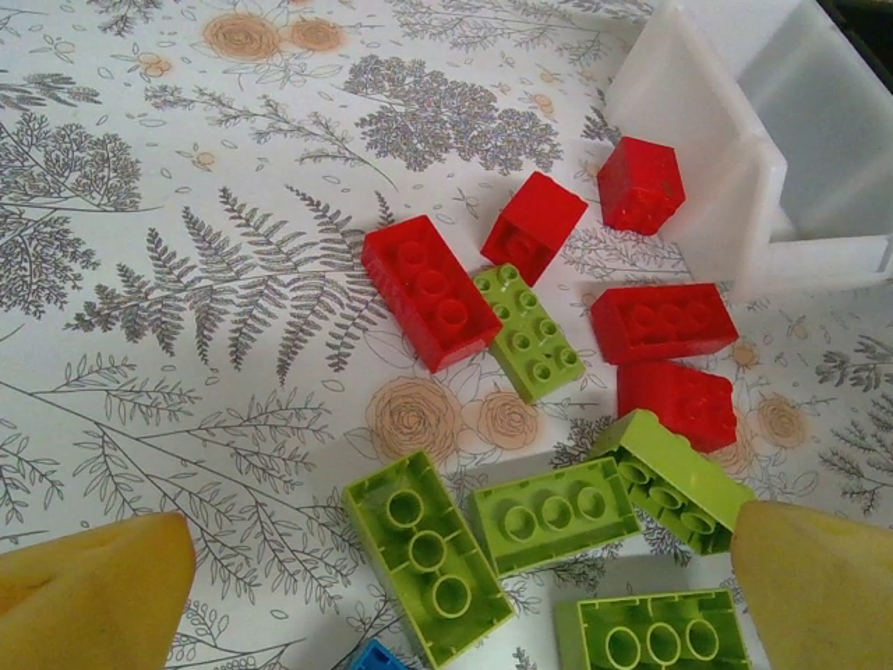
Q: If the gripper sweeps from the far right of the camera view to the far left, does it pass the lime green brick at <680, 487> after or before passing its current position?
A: before
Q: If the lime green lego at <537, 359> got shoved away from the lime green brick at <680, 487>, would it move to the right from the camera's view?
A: no
